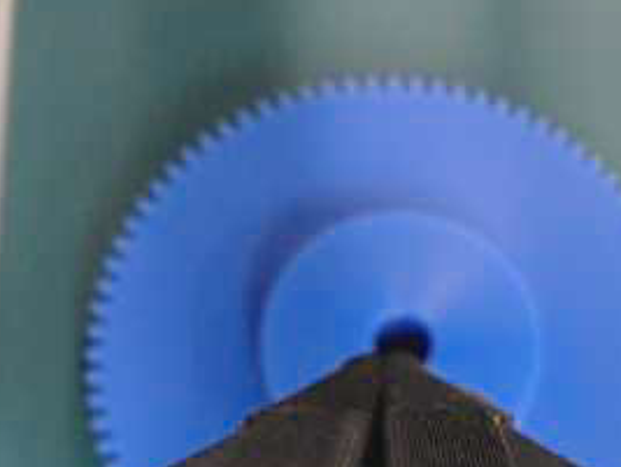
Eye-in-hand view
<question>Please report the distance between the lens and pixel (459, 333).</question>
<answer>0.28 m.</answer>
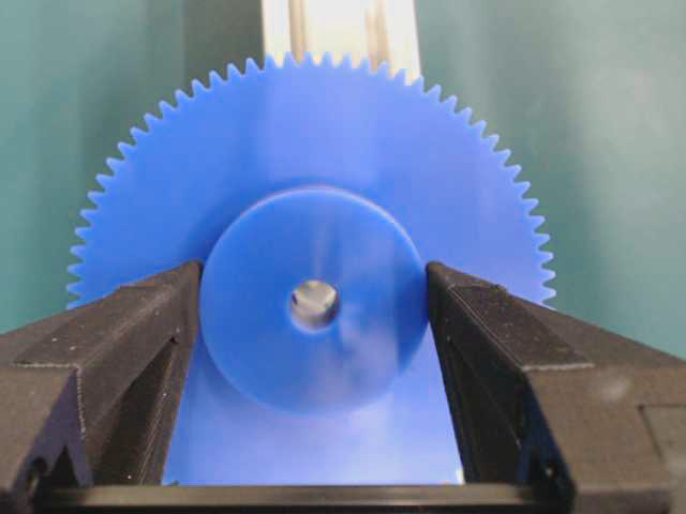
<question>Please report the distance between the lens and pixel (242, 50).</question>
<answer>0.29 m.</answer>
